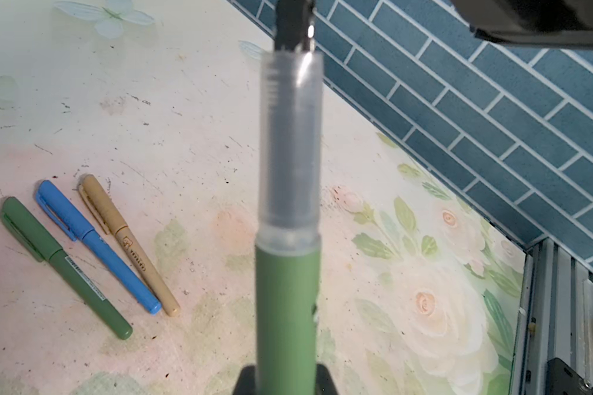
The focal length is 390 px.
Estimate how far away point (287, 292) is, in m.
0.068
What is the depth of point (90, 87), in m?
0.416
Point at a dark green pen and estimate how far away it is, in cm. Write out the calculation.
Pixel: (27, 229)
Endpoints: (2, 203), (128, 336)
Apparent size = sqrt((128 - 2)^2 + (336 - 203)^2) = 183 px
Physical size: about 13.4 cm
Distance from the camera = focal length * physical size / apparent size = 390 * 13.4 / 183 = 28.6 cm
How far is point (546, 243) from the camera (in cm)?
58.6
